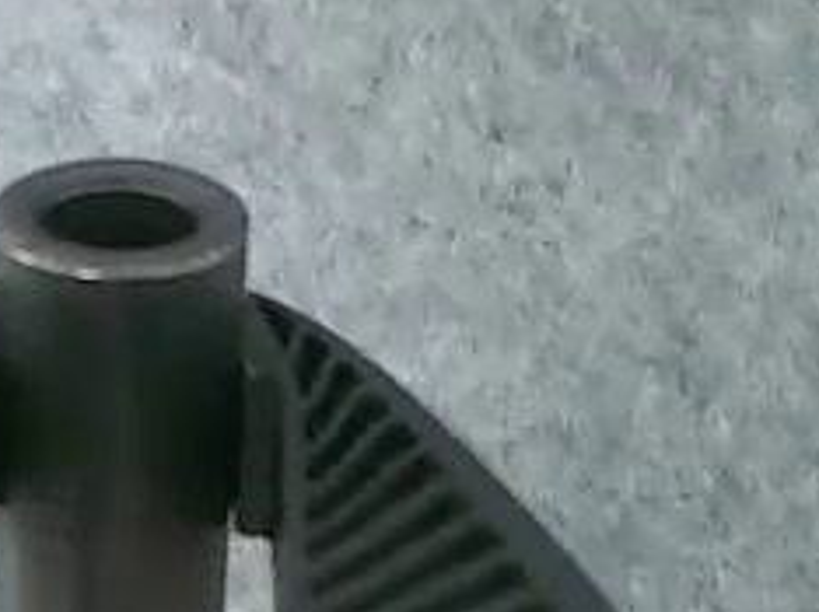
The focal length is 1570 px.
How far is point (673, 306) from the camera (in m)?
0.26
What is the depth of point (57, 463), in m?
0.12
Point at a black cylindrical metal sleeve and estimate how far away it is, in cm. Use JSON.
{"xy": [120, 257], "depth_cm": 12.0}
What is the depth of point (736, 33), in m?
0.27
